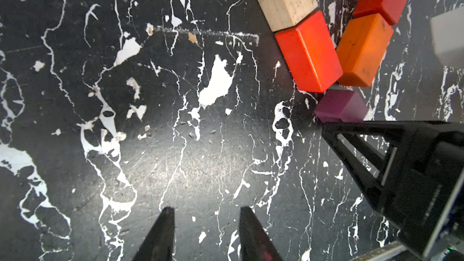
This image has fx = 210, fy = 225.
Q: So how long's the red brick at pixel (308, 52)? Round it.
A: Approx. 6 cm
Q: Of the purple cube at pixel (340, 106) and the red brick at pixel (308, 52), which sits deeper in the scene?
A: The purple cube
